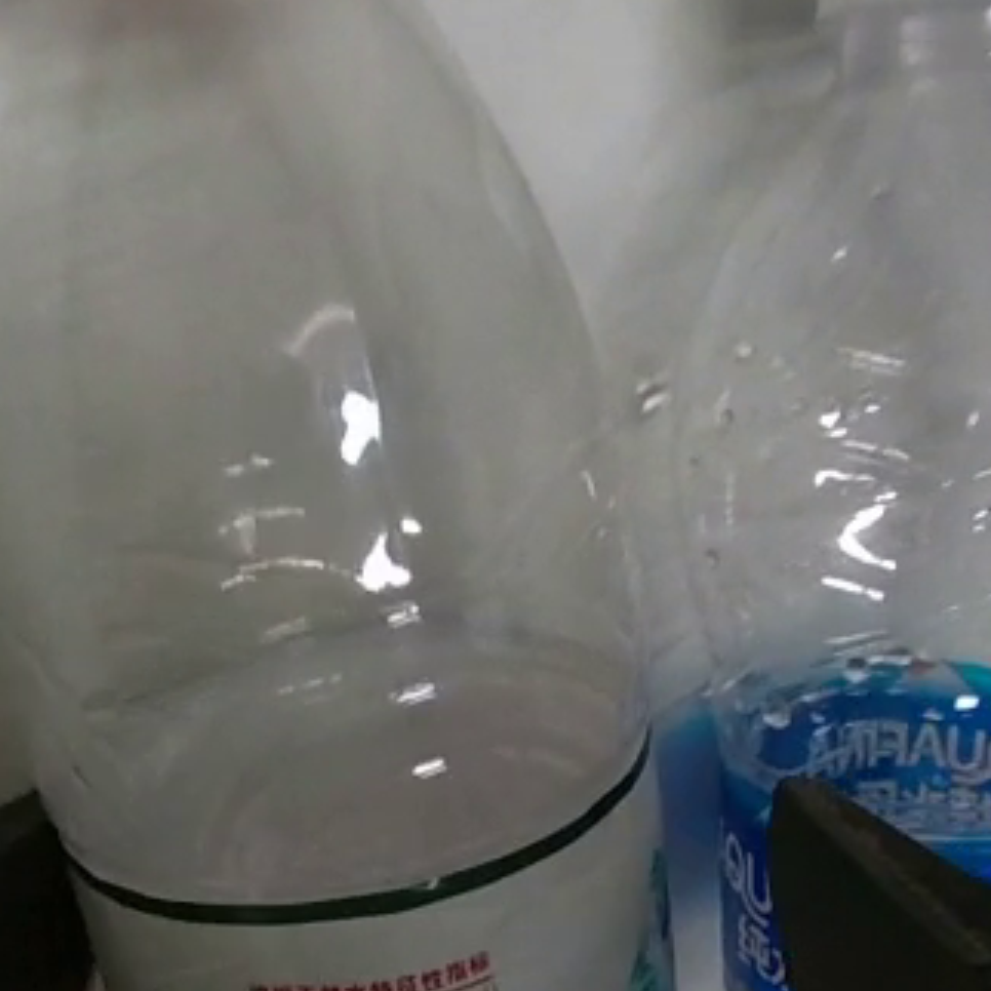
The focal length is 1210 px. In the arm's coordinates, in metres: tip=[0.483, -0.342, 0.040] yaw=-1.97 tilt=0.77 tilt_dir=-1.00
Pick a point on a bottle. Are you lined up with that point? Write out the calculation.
Bottle: at (293, 407)
Spot straight below the gripper: (435, 803)
Gap right in the picture ≈ -0.014 m
Gap up in the picture ≈ 0.048 m
Picture right, in the arm's axes = (cos(yaw), sin(yaw)) = (cos(-1.97), sin(-1.97)) = (-0.389, -0.921)
Picture up, in the arm's axes = (-sin(yaw), cos(yaw)) = (0.921, -0.389)
Move = gap right × picture right + gap up × picture up = -0.014 × (-0.389, -0.921) + 0.048 × (0.921, -0.389) = (0.050, -0.006) m
New position = tip + move = (0.483, -0.342) + (0.050, -0.006) = (0.533, -0.348) m
Length of the move = √(0.050² + (-0.006)²) = 0.050 m
Lined up (within 0.02 m)? 0.050 ≥ 0.02, so no
